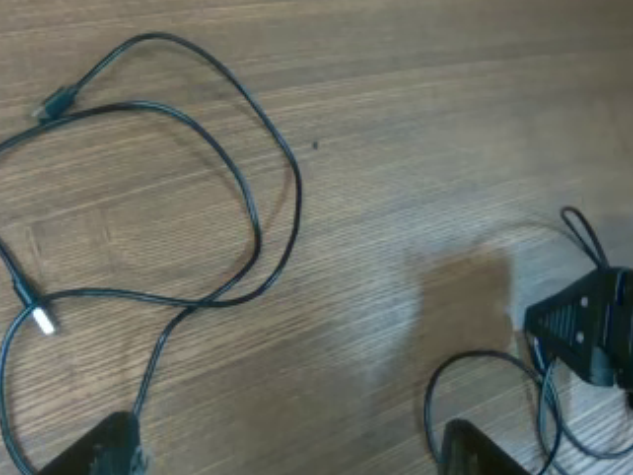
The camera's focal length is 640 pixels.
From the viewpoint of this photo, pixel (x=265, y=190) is 0.391 meters away.
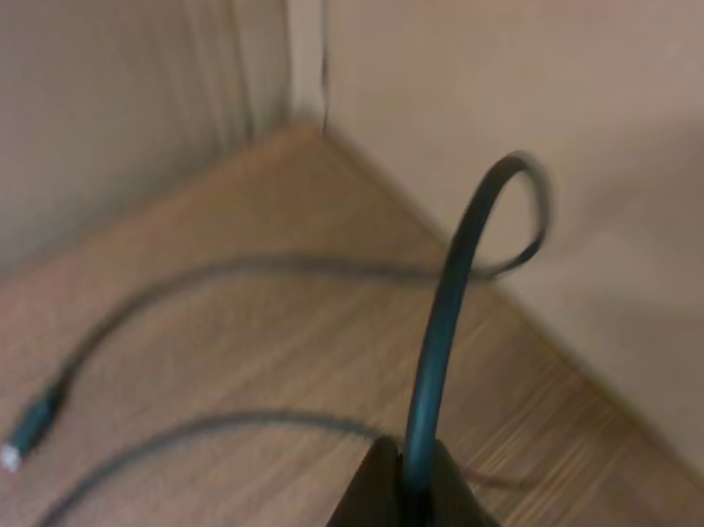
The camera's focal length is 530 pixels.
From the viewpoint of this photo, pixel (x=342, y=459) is 0.254 meters away.
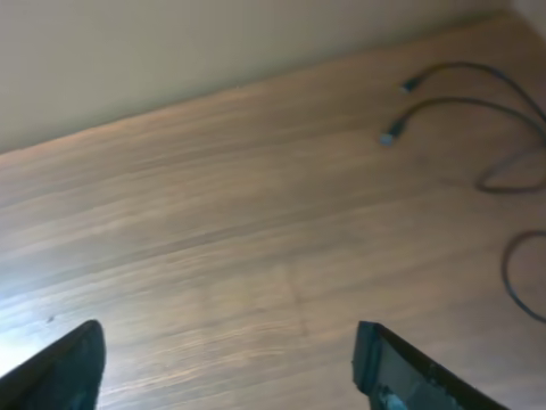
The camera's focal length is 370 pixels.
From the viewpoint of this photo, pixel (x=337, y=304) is 0.440 meters away.
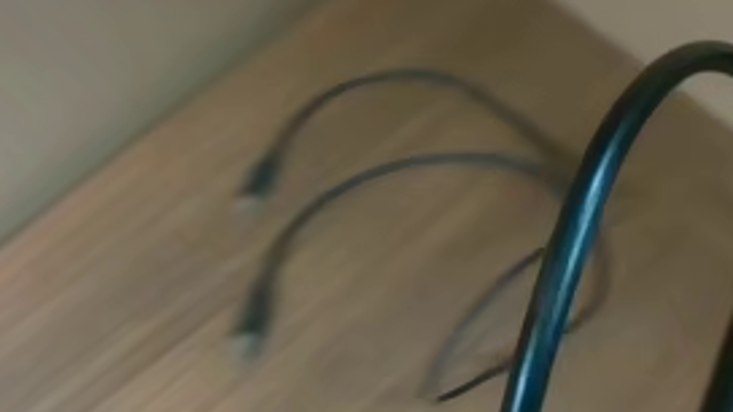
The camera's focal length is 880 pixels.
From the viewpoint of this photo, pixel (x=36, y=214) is 0.570 meters away.
